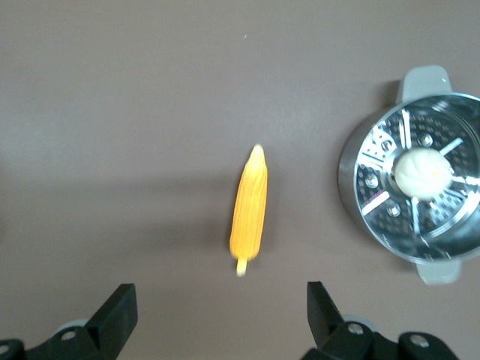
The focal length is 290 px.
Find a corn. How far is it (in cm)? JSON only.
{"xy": [249, 213], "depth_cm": 44.3}
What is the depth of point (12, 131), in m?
0.48
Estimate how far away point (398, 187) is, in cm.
45.6
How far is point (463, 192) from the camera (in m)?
0.46
